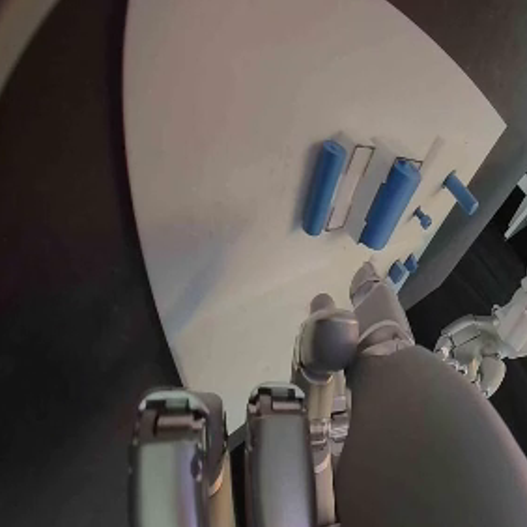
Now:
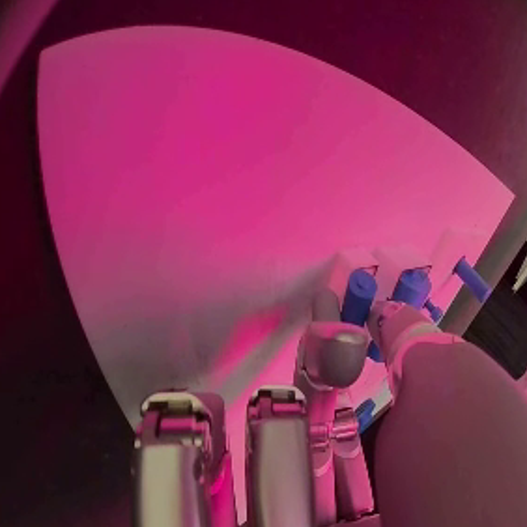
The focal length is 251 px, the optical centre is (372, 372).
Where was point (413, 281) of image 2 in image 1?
[406, 170]
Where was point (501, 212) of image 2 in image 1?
[493, 138]
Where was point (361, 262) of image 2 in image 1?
[360, 142]
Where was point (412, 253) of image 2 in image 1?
[405, 146]
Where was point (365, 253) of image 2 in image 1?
[365, 137]
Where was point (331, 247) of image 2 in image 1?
[337, 125]
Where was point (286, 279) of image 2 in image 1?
[298, 145]
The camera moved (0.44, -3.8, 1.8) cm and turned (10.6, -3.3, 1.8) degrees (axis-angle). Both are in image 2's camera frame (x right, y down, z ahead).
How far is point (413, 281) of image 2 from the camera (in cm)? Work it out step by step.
Same point in image 1: (406, 170)
Lens distortion: too large to triangulate
Depth ≈ 14.7 cm
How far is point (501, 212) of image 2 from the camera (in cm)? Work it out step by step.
Same point in image 1: (493, 138)
Lens distortion: too large to triangulate
Depth ≈ 25.1 cm
